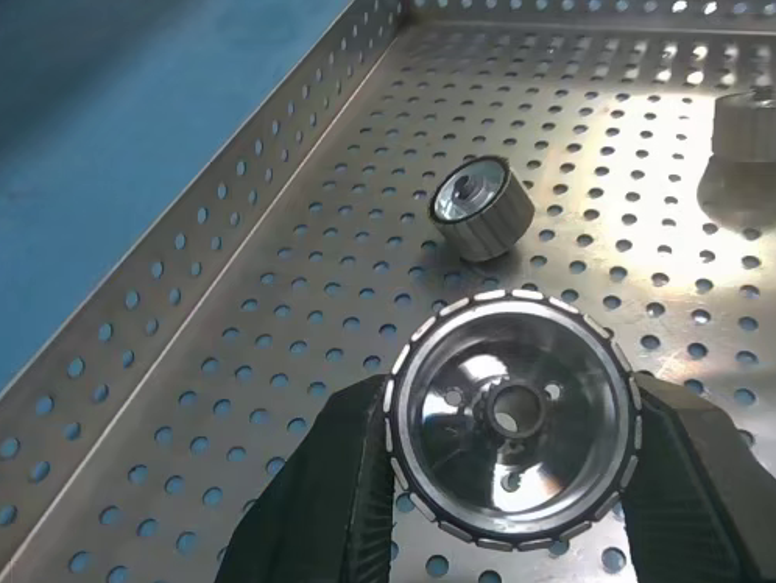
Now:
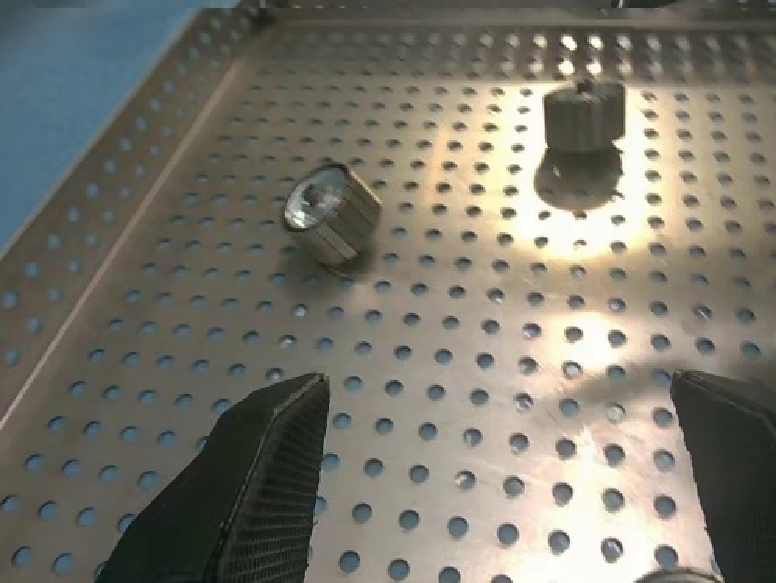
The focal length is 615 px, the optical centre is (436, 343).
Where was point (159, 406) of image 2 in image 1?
[291, 391]
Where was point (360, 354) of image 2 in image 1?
hidden
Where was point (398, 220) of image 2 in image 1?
[546, 223]
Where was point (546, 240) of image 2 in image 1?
[712, 255]
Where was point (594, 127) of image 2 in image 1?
[773, 136]
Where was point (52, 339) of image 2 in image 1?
[188, 313]
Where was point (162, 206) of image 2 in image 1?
[302, 192]
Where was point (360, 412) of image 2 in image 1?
hidden
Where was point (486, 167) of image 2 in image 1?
[643, 175]
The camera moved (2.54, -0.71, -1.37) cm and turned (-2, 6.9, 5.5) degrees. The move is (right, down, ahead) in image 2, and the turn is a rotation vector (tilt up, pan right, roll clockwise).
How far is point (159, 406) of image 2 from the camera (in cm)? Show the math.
Match in image 1: (291, 391)
Lens distortion: small
Corrected for the turn = (291, 391) rotated by (2, -6.9, -5.5) degrees = (215, 389)
Parallax in x = 215 - 159 = 56 px
Pixels from centre = 215 - 436 = -221 px
Depth = (focal length * move right - pixels from centre * move ahead) / parallax = (615 * 2.54 - (-221) * (-1.37)) / 56 = (1562.1 - 302.77) / 56 = 1259.33 / 56 = 22.5 cm
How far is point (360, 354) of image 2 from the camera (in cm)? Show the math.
Match in image 1: hidden, so can't triangulate
Depth ≈ 22.1 cm
